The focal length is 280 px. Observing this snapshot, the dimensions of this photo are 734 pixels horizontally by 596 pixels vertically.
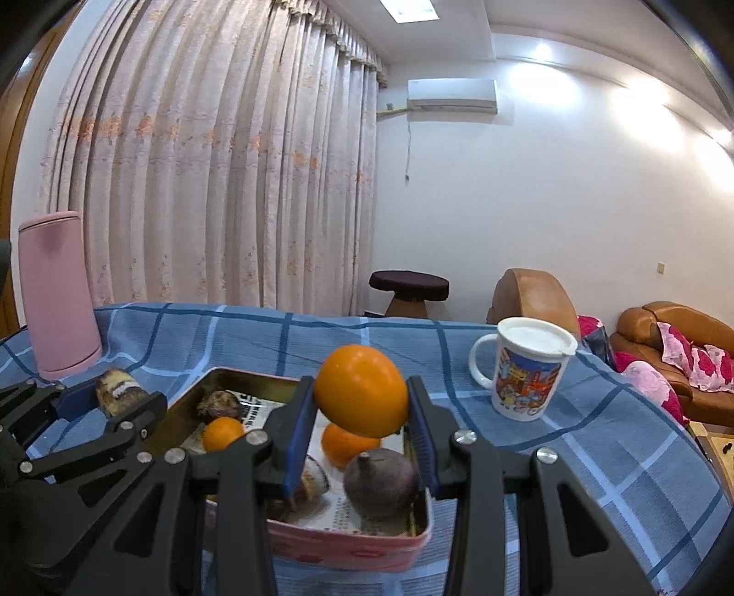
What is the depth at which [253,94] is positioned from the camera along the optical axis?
1068 mm

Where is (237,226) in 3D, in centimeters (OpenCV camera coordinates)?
(-61.8, -44.7, 129.6)

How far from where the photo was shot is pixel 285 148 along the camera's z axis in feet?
4.606

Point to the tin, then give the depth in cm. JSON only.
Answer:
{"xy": [247, 374], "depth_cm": 25.4}

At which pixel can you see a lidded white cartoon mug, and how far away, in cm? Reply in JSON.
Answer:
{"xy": [527, 372], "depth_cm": 24.4}

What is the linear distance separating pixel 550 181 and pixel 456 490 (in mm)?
2565

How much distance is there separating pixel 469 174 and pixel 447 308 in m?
1.237

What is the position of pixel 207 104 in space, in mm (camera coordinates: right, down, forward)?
(-701, -975, 892)

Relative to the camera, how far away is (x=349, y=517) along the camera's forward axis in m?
0.157

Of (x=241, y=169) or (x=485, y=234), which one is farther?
(x=485, y=234)

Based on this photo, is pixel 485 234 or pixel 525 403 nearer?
pixel 525 403

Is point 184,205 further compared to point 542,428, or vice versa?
point 184,205

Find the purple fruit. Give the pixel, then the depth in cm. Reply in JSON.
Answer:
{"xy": [380, 481], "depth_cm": 14.8}

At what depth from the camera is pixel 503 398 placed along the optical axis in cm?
27.6

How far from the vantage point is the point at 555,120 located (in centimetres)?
151.7

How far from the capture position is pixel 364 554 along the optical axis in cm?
10.8

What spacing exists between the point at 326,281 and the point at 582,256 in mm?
2171

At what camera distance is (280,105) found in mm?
1231

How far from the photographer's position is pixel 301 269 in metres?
1.798

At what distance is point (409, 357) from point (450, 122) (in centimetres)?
253.1
